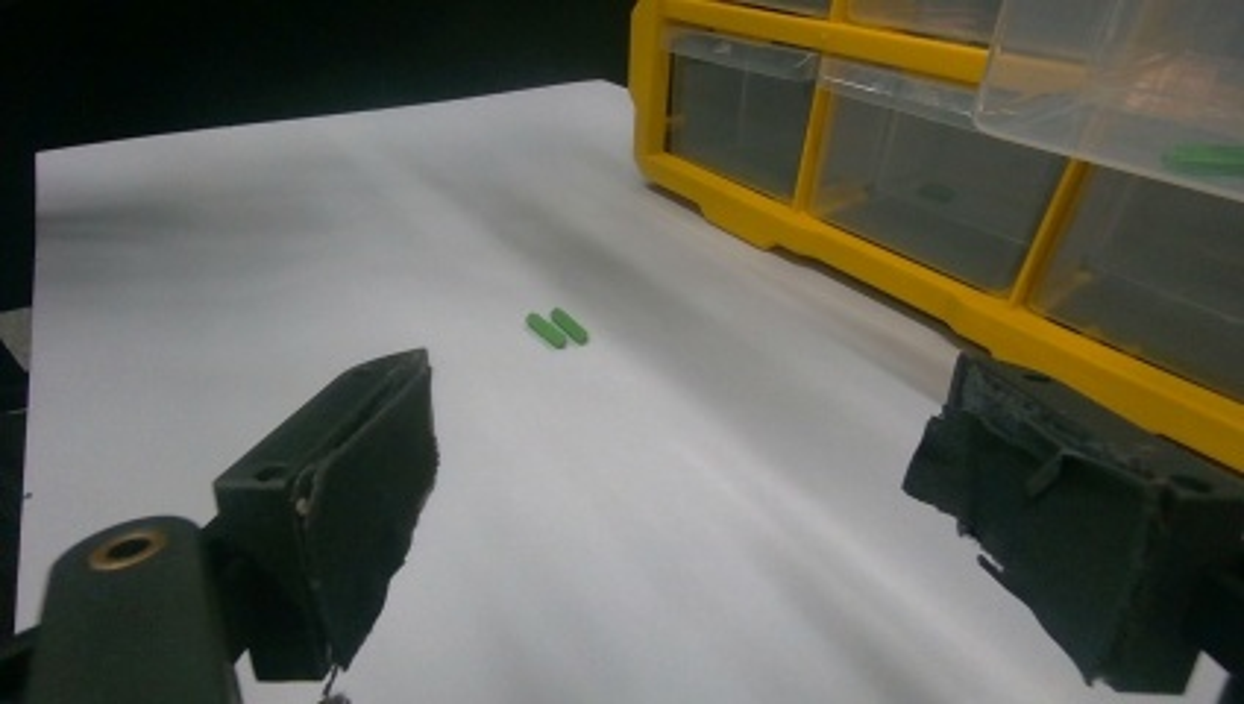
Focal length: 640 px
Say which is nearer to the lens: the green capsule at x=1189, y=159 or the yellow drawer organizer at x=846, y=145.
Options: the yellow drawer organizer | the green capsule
the green capsule
